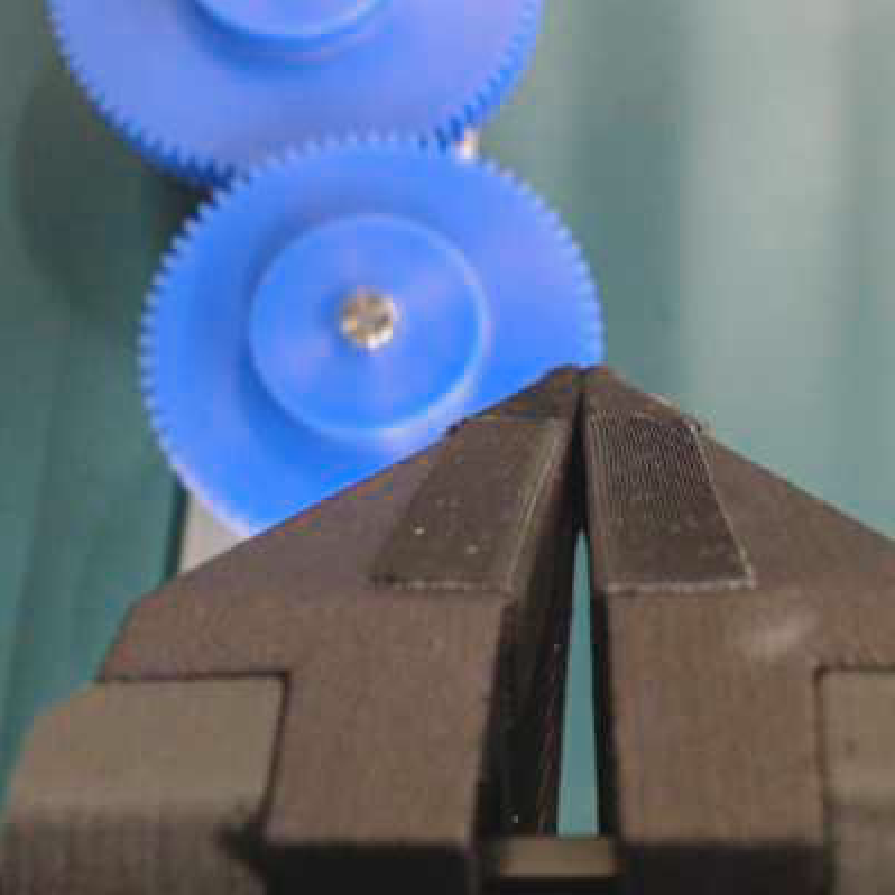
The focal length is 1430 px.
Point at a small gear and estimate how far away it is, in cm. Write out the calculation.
Pixel: (371, 288)
Edge pixels: (149, 403), (544, 206)
Size in the image = sqrt((544 - 149)**2 + (403 - 206)**2) = 441 px
Actual size ~ 9.8 cm
Depth = focal length * actual size / size in the image = 1430 * 9.8 / 441 = 31.8 cm
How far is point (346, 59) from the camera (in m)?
0.35
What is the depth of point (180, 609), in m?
0.10
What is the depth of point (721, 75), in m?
0.43
